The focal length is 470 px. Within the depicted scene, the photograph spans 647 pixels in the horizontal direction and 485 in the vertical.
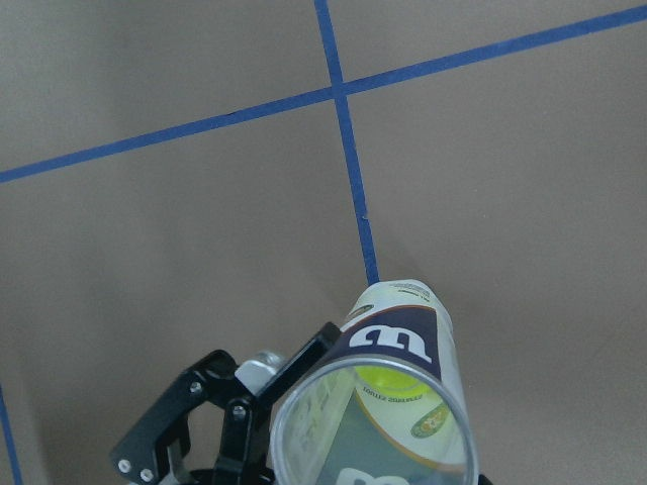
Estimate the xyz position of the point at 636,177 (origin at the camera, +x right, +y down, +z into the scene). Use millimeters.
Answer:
(223, -45, 331)

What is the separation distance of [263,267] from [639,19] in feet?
1.09

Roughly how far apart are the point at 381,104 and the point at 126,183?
9.26 inches

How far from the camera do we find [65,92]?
1.392 feet

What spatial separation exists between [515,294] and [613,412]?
0.11 meters

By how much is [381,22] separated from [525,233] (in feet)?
0.64

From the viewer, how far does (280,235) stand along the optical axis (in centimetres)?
39.2

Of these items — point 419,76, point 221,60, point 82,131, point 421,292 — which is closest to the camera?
point 421,292

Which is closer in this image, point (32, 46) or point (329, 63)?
point (329, 63)

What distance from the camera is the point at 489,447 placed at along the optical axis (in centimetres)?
37.0

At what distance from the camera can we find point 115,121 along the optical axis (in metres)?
0.42

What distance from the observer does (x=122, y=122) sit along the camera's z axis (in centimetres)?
41.4

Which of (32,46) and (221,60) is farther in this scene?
(32,46)

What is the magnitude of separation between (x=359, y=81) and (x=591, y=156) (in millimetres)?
180

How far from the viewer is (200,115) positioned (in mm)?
398

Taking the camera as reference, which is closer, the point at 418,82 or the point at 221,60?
the point at 418,82

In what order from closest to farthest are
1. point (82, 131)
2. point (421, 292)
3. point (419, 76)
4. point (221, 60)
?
point (421, 292), point (419, 76), point (221, 60), point (82, 131)

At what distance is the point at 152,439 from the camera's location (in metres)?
0.22

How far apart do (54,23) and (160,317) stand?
0.28 m

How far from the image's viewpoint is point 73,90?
422 mm

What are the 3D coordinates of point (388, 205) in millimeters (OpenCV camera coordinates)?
(52, -28, 371)

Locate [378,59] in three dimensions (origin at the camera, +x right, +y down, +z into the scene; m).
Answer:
(0.043, -0.141, 0.363)

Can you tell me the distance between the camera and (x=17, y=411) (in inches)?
18.47
